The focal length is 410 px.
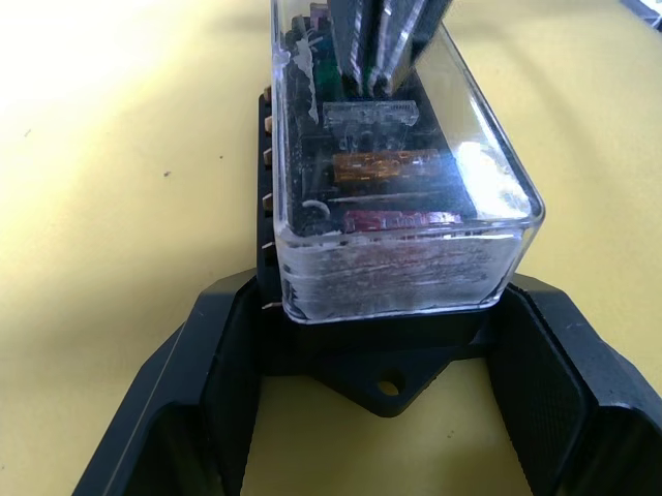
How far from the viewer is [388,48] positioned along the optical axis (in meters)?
0.08

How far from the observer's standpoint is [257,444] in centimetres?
8.5

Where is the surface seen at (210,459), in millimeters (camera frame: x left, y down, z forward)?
(18, 32, 61)

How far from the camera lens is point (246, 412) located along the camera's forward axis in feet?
0.24

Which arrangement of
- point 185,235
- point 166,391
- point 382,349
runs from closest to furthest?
point 166,391 < point 382,349 < point 185,235

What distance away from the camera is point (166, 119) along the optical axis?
0.483 feet

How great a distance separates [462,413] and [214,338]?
0.186 feet

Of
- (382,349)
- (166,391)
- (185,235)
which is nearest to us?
(166,391)

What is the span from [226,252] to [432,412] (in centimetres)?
6.4

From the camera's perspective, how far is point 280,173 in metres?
0.07

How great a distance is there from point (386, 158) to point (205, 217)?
0.06 meters

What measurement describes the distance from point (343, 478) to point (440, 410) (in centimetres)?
2.5

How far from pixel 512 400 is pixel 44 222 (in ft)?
0.43

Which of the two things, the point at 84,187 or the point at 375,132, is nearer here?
the point at 375,132

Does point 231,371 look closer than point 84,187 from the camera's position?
Yes

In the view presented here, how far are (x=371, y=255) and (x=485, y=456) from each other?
0.05 m

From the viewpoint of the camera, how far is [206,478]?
6.3cm

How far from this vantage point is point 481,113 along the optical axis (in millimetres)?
80

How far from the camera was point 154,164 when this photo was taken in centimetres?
13.2

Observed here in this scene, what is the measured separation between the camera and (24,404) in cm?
8.7

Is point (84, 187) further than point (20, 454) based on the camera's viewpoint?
Yes

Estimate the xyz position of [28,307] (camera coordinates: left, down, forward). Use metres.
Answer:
(0.076, 0.015, 0.101)

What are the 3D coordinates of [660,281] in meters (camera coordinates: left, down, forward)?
(-0.084, 0.008, 0.102)
